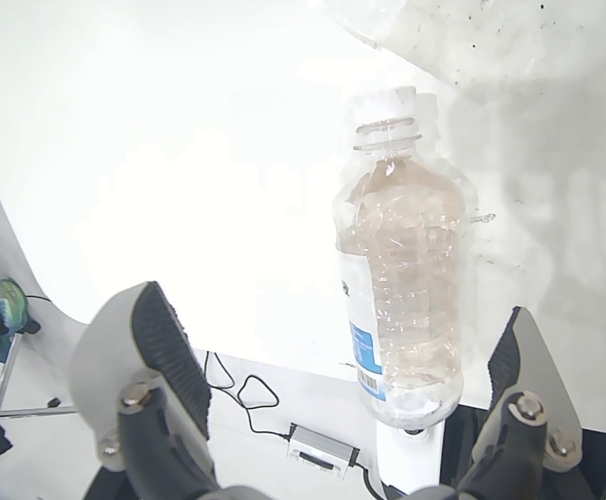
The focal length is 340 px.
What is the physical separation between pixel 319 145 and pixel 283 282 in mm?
103

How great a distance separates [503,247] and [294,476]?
1559 mm

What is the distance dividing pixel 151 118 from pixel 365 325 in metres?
0.20

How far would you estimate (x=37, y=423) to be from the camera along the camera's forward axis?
216.8 cm

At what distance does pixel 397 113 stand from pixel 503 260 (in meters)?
0.10

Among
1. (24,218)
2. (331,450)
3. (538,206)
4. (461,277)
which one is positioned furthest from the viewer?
(331,450)

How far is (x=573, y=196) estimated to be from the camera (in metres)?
0.17

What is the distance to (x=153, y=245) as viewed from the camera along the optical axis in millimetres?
294

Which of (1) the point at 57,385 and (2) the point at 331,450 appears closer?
(2) the point at 331,450

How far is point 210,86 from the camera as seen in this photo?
22.2cm

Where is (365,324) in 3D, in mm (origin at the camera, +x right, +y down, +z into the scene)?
(33, 39, 173)

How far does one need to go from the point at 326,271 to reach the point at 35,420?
283.7 centimetres

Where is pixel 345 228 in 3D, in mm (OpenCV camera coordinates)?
(21, -10, 165)

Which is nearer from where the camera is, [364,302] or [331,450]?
[364,302]

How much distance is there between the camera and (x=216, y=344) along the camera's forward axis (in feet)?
1.04

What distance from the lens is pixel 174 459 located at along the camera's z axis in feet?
0.23

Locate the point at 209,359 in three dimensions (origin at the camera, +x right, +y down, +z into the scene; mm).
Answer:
(-357, 414, 1285)

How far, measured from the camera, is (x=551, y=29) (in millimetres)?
147

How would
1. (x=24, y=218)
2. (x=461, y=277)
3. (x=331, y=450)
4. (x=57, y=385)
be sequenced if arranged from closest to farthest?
(x=461, y=277), (x=24, y=218), (x=331, y=450), (x=57, y=385)

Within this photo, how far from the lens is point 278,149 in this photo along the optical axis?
8.68 inches

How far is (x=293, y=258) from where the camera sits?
0.25 meters

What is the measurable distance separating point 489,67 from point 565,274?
0.396ft
